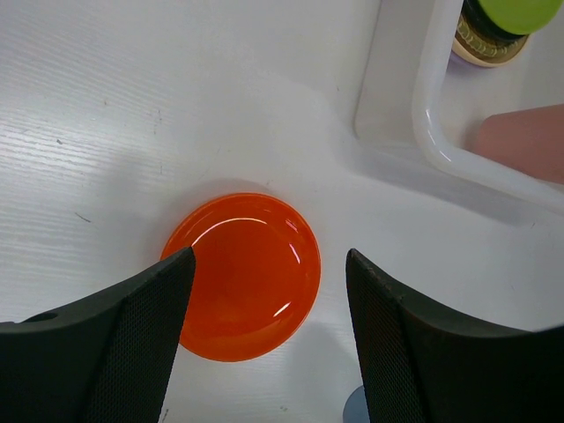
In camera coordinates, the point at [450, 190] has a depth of 17 inches.
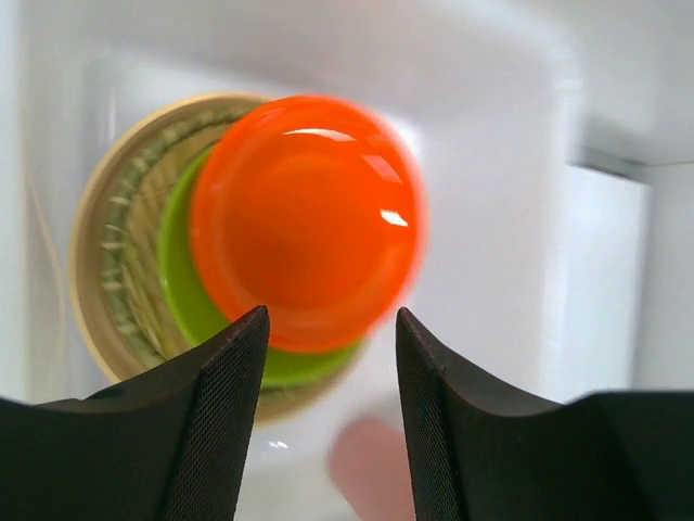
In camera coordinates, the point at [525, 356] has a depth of 11 inches.
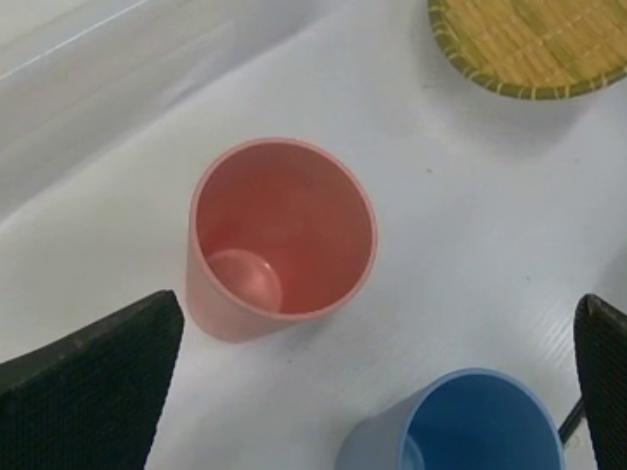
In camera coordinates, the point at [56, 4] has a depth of 18 inches.
